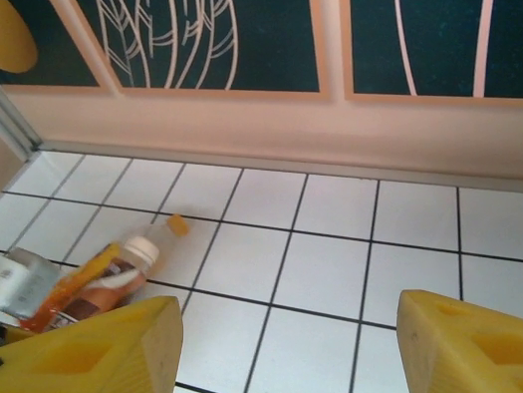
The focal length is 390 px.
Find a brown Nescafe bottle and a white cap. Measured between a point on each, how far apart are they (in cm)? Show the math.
Brown Nescafe bottle: at (121, 279), depth ~ 44.4 cm
White cap: at (137, 244), depth ~ 46.3 cm
Offset in the image plane ~ 3.8 cm
Depth offset = 46.3 - 44.4 = 1.9 cm
Straight-line distance = sqrt(offset in the image plane**2 + depth offset**2) = sqrt(3.8**2 + 1.9**2) = 4.2 cm
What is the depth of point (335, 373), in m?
0.383
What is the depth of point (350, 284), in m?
0.443
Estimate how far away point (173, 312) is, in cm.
8.8
